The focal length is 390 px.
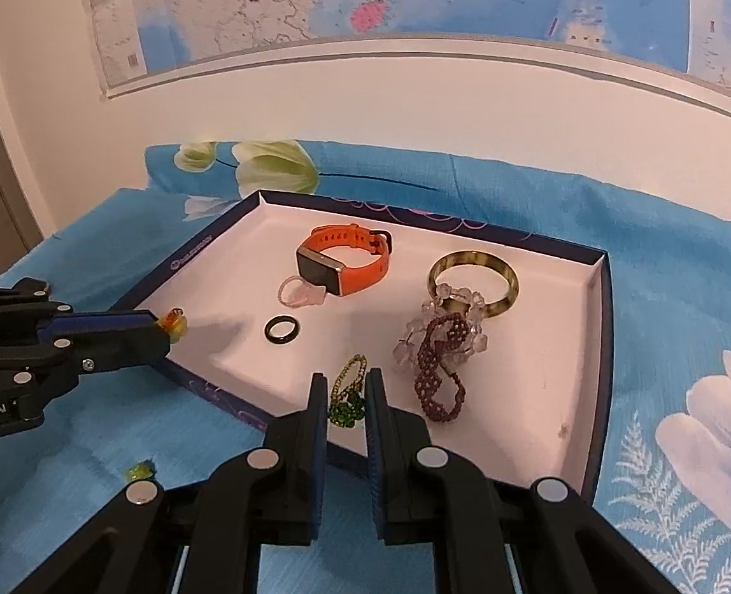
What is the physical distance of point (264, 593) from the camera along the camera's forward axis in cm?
12.7

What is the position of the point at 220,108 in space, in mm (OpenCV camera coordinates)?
(-180, -236, 424)

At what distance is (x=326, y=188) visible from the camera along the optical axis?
39.5cm

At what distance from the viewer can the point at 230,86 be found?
39.6 centimetres

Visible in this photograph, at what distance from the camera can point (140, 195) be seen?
17.98 inches

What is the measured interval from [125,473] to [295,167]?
0.339 metres

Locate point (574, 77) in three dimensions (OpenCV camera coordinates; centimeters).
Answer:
(17.0, -17.3, 24.5)

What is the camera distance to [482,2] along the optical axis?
0.238 metres

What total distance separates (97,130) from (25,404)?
2.391 feet

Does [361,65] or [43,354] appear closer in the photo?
[43,354]

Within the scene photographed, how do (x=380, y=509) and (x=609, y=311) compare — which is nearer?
(x=380, y=509)

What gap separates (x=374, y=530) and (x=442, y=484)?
0.101m

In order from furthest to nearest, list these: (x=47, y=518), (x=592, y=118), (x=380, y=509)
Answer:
(x=592, y=118) → (x=47, y=518) → (x=380, y=509)

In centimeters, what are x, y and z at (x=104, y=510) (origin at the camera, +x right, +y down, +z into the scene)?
(-5.1, 4.3, 5.6)

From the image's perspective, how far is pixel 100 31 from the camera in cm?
41.4

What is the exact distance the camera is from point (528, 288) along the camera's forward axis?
0.833 feet

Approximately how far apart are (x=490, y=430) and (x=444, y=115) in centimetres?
26.8

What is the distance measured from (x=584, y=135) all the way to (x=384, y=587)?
339mm

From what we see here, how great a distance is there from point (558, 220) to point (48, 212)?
4.727ft

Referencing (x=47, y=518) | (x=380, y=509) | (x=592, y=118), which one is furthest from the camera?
(x=592, y=118)

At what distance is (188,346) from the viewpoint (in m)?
0.242

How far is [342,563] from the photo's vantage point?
0.456 ft
